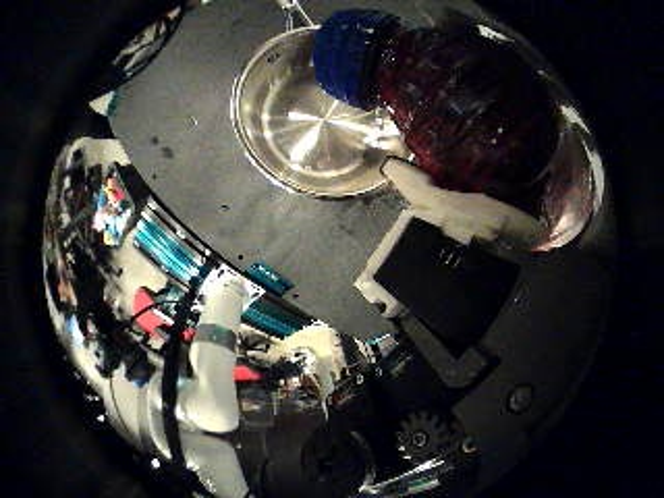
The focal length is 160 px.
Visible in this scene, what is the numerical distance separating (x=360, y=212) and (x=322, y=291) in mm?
178

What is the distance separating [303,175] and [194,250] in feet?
1.077

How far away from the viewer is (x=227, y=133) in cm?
16.6

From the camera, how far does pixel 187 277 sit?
327 millimetres

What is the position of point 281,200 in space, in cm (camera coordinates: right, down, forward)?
(-7.4, -6.7, 22.7)

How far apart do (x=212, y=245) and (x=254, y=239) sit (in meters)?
0.078

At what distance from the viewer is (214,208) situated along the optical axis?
0.682 feet

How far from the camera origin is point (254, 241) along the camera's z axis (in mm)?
247

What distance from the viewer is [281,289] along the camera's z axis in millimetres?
305

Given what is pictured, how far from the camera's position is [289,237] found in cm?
25.7

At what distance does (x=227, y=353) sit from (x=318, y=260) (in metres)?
0.264

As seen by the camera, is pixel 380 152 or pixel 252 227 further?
pixel 252 227

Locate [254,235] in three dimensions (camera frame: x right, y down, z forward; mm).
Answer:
(-123, -16, 242)

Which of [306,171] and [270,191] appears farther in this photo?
[270,191]

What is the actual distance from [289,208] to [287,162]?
8.0 centimetres

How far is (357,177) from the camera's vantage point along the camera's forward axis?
163mm

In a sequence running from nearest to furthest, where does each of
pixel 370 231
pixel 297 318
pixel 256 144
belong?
pixel 256 144
pixel 370 231
pixel 297 318

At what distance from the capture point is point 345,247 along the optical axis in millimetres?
288

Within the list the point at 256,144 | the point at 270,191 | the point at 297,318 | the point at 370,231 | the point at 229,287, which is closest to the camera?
the point at 256,144

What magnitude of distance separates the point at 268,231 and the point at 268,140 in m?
0.135

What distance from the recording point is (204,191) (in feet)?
0.632

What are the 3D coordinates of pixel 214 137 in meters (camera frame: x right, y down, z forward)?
(-0.162, -0.149, 0.163)

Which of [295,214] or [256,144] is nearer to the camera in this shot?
[256,144]
